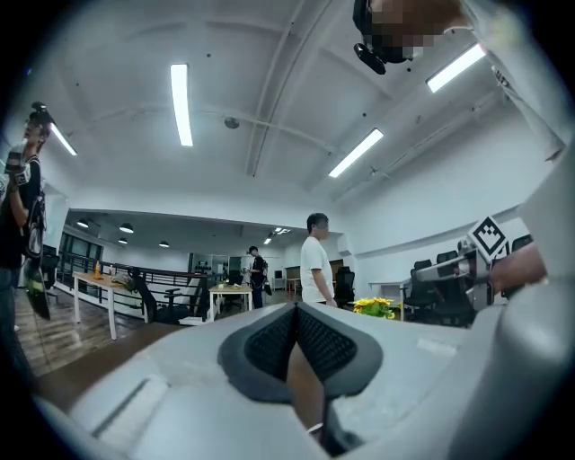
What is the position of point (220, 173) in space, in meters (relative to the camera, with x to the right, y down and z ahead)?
(-1.709, -1.440, 2.902)

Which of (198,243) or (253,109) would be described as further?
(198,243)

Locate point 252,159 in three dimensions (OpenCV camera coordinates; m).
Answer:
(-0.855, -1.650, 2.740)

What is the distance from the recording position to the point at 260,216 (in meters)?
3.032

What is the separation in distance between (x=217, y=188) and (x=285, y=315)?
3.387 meters

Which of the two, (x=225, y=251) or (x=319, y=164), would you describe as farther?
(x=225, y=251)

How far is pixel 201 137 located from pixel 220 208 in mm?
1567

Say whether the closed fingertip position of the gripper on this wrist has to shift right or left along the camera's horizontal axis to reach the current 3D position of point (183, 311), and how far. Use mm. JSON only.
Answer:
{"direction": "left", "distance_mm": 1585}

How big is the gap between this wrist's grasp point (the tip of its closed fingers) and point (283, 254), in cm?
569.8

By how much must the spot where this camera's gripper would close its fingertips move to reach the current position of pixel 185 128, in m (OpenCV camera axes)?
(-1.475, -1.518, 1.194)

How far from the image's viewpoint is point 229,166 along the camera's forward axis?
9.775ft

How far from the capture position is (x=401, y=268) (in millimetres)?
2326

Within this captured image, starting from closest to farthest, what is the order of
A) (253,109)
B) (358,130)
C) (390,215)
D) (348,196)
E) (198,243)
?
(253,109)
(358,130)
(390,215)
(348,196)
(198,243)

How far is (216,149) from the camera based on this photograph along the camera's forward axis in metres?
2.439

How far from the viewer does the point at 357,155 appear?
1941 mm

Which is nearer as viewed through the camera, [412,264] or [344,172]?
[412,264]

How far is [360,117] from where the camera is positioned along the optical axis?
169.8cm

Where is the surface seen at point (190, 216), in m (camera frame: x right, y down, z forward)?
(-2.158, -0.367, 2.482)

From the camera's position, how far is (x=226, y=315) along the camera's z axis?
8.837 feet

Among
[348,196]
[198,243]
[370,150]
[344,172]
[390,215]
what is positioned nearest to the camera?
[370,150]

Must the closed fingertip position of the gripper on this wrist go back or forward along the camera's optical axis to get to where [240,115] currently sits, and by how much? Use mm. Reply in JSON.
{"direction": "forward", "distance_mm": 1593}

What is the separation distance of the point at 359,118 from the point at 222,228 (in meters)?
5.604

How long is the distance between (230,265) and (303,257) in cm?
495.6

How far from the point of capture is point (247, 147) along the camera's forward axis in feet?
8.171

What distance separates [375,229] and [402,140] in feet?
6.619

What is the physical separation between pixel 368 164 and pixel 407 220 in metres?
1.420

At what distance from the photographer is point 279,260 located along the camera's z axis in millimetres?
5628
